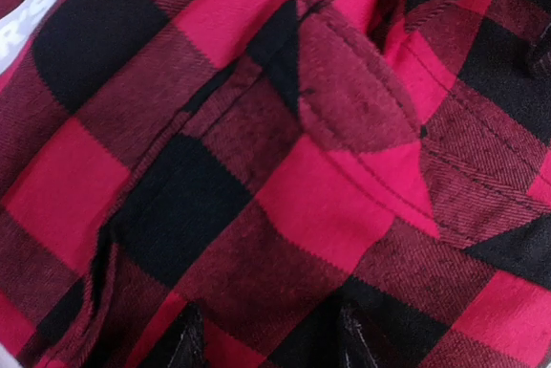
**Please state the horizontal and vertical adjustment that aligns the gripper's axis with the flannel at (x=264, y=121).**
You'd move 0.2 centimeters left and 5.3 centimeters up.

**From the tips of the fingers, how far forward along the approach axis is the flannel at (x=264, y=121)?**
Around 2.3 centimeters forward.

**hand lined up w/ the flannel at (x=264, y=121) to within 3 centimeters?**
Nope.

